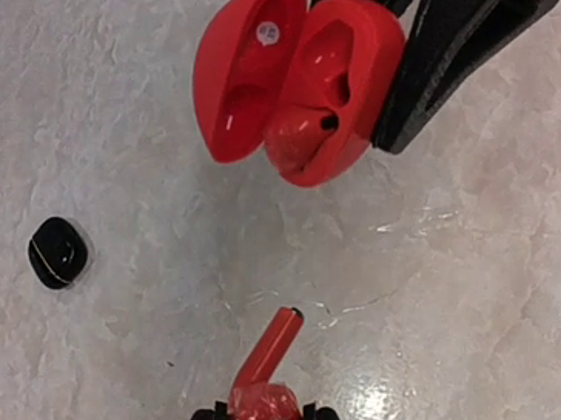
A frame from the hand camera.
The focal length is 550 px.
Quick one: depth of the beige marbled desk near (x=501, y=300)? Estimated at 27.8 cm.
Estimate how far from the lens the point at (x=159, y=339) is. Estimated at 35.7 cm.
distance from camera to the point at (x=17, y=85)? Maybe 49.8 cm.
